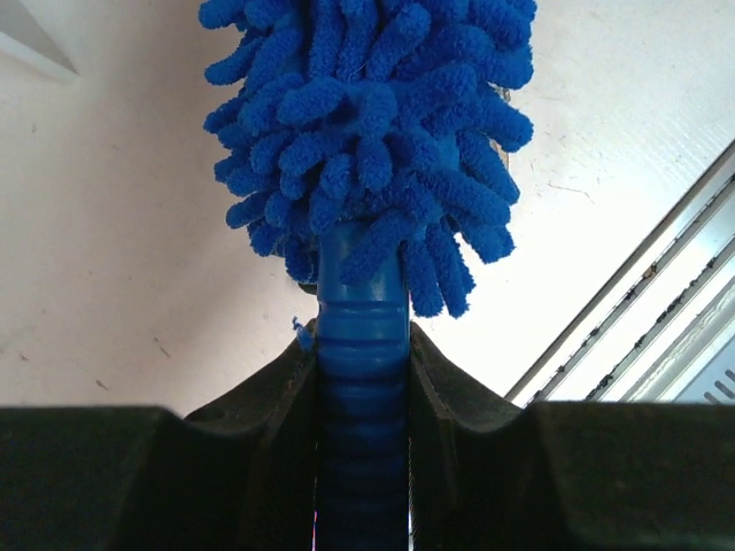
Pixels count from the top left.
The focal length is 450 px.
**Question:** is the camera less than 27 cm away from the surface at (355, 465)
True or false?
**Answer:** True.

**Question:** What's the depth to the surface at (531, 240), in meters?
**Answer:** 0.324 m.

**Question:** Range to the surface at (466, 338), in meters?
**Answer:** 0.329 m.

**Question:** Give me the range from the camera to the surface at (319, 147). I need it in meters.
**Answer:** 0.105 m.

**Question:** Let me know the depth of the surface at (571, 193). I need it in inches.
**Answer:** 12.7 in.

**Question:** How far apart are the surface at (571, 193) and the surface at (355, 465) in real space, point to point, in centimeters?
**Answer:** 27.6 cm.

